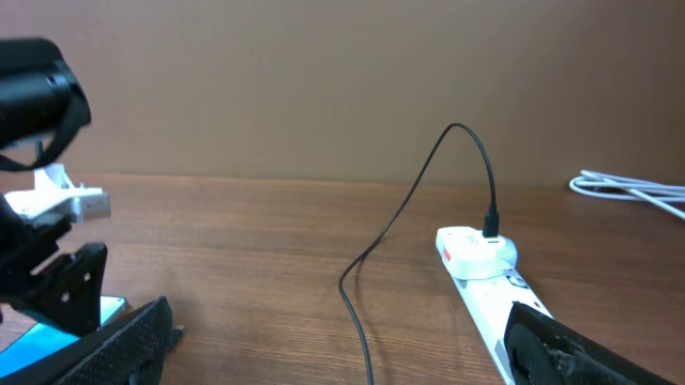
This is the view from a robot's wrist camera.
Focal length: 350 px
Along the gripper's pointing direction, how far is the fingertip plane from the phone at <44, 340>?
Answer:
14.8 centimetres ahead.
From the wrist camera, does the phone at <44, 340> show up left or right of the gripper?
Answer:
Left, judging by the image.
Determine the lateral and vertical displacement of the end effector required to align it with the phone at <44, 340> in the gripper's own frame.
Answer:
You'd move 26.1 centimetres left and 17.5 centimetres down.
